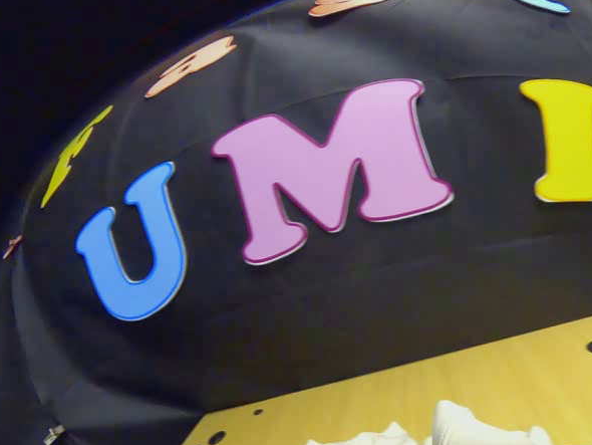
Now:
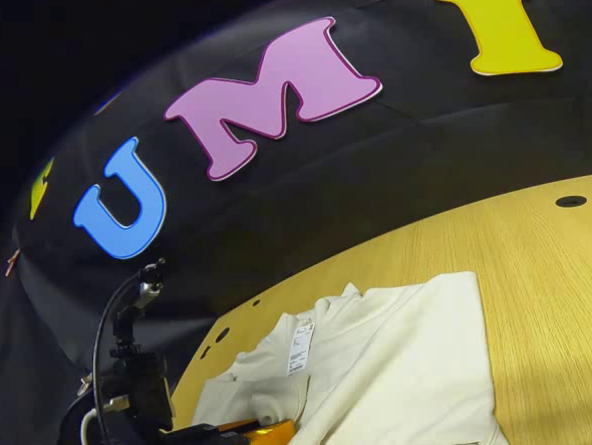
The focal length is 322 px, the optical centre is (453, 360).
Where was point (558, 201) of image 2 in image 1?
[588, 346]
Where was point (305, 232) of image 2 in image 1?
[329, 347]
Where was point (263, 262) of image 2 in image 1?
[274, 369]
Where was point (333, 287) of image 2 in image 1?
[364, 417]
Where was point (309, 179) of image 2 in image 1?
[351, 292]
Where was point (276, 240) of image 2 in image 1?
[296, 349]
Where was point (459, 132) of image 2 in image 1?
[506, 268]
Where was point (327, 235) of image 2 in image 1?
[352, 355]
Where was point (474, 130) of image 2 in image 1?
[520, 267]
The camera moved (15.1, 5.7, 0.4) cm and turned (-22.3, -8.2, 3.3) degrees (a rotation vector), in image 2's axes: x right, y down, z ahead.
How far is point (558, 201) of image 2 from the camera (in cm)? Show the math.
Same point in image 1: (588, 346)
Lens distortion: too large to triangulate
Depth by eye: about 49.9 cm
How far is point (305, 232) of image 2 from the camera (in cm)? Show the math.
Same point in image 1: (329, 347)
Lens distortion: too large to triangulate
Depth by eye: about 61.0 cm
